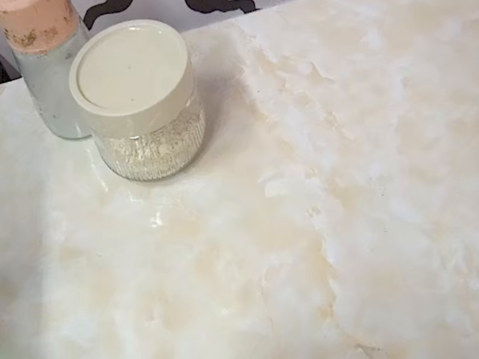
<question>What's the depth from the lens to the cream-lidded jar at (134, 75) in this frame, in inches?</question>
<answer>12.4</answer>
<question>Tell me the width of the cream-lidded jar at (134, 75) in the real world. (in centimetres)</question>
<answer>7.2</answer>
